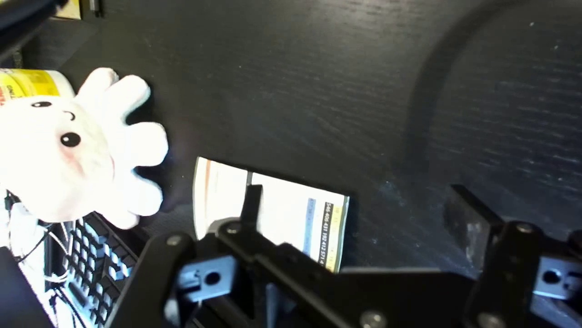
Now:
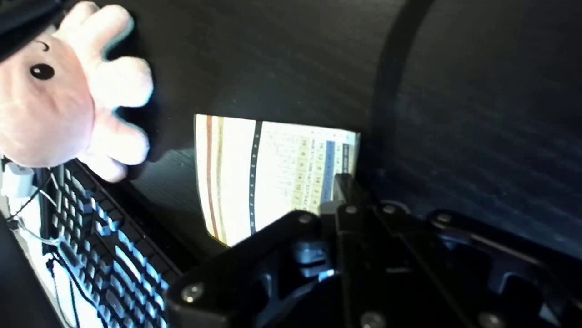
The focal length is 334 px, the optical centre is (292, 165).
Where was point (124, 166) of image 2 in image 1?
[137, 216]
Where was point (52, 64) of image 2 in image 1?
[78, 131]
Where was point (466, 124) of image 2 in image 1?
[441, 210]
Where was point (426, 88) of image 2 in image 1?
[408, 178]
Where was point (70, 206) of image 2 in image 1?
[82, 250]
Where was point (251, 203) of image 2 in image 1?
hidden
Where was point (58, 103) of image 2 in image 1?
[84, 167]
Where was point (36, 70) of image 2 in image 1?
[65, 138]
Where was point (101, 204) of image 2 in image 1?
[115, 251]
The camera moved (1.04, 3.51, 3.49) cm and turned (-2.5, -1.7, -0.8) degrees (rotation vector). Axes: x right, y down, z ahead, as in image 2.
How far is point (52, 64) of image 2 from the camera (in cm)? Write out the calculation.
In image 1: (78, 131)
Lens distortion: small
Without the rotation = (78, 131) rotated by (2.5, 1.7, 0.8) degrees = (91, 114)
Disparity in y = 114 - 64 = 50 px
Pixels from centre = 114 - 165 = -51 px
Depth = (focal length * move down - pixels from centre * move ahead) / disparity = (334 * 3.51 - (-51) * 3.49) / 50 = (1172.34 - (-177.99)) / 50 = 1350.33 / 50 = 27.0 cm
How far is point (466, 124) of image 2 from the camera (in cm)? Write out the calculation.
In image 1: (441, 210)
Lens distortion: small
Without the rotation = (441, 210) rotated by (2.5, 1.7, 0.8) degrees = (452, 198)
Disparity in y = 198 - 124 = 74 px
Pixels from centre = 198 - 165 = 33 px
Depth = (focal length * move down - pixels from centre * move ahead) / disparity = (334 * 3.51 - 33 * 3.49) / 74 = (1172.34 - 115.17) / 74 = 1057.17 / 74 = 14.3 cm
